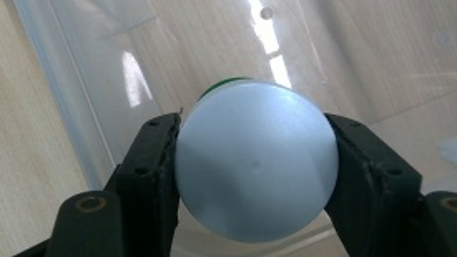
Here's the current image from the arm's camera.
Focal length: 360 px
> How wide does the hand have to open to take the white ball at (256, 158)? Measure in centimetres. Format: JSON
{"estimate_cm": 3.9}
